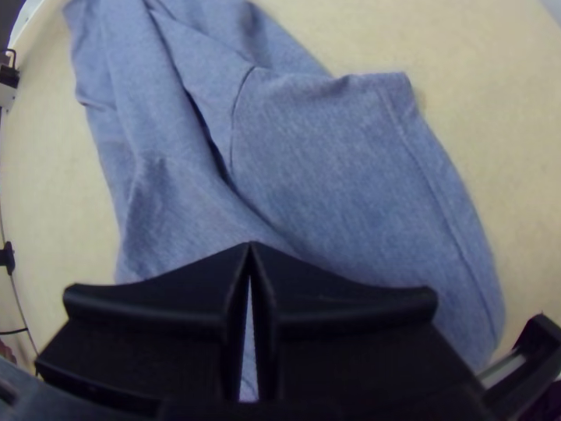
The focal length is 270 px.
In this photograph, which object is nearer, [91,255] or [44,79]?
[91,255]

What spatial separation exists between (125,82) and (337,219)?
16.8 centimetres

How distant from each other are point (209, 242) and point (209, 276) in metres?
0.071

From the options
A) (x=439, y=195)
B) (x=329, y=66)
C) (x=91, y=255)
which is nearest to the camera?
(x=439, y=195)

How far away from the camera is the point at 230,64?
0.431 feet

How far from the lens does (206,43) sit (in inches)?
5.43

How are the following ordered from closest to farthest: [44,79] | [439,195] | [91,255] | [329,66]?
[439,195], [329,66], [91,255], [44,79]

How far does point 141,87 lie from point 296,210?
12.8cm

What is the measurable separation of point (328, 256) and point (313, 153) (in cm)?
4.9

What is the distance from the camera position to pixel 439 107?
127 mm

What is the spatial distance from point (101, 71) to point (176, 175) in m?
0.153

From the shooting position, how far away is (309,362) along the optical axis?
0.035 meters

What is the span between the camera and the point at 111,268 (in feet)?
0.609

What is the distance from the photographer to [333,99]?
129mm

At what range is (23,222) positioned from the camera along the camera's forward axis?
24.1 cm

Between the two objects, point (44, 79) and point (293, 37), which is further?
point (44, 79)

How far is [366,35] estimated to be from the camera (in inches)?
5.37

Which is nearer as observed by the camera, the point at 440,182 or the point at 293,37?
the point at 440,182

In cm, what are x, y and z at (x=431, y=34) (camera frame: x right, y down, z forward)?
(10.2, -10.8, 12.5)

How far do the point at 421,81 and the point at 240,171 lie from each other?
118 mm

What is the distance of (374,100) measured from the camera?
0.127 meters

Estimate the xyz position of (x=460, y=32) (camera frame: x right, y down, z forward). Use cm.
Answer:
(12.7, -11.2, 11.8)

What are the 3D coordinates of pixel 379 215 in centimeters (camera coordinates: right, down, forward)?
(4.8, 0.3, 12.3)
